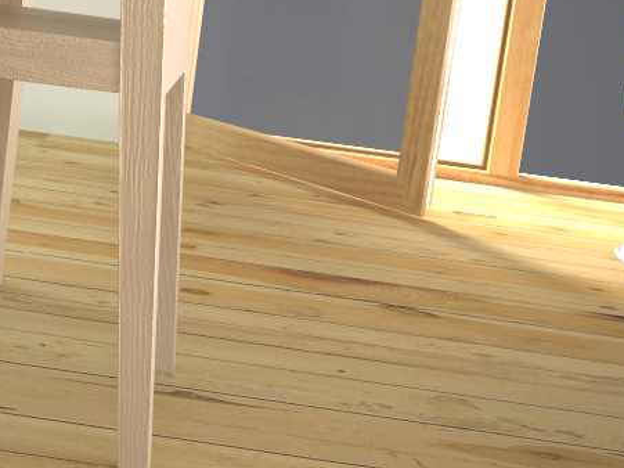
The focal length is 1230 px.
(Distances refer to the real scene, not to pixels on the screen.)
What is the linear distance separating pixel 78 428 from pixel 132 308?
21 cm

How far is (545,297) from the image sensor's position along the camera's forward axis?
2280 millimetres

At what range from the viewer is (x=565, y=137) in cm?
343

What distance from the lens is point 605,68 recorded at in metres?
3.39

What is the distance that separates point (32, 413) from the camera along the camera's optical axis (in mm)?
1387

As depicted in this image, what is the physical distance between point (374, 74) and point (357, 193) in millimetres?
279

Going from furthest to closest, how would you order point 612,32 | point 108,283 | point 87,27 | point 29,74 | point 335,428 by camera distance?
point 612,32, point 108,283, point 335,428, point 87,27, point 29,74

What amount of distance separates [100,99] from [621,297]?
1504 mm

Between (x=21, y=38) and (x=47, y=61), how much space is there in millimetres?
34

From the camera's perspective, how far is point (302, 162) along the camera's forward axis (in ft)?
9.83

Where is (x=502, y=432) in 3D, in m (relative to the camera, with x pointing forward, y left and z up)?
(1.57, -0.23, -0.24)

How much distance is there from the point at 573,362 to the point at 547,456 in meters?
0.42

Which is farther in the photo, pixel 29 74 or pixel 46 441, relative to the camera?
pixel 46 441

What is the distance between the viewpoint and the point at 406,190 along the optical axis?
278cm

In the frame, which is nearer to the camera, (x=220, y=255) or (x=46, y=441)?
(x=46, y=441)

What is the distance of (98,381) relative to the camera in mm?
1516

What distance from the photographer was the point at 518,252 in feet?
8.59

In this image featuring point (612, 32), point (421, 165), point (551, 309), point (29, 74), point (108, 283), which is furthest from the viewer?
point (612, 32)

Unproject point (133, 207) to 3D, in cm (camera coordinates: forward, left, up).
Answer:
(121, 18, 3)

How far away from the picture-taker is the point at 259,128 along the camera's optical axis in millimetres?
3109

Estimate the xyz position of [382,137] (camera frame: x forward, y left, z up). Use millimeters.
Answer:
(2837, -161, 222)

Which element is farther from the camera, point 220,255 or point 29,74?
point 220,255

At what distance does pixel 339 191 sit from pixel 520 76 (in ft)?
2.47
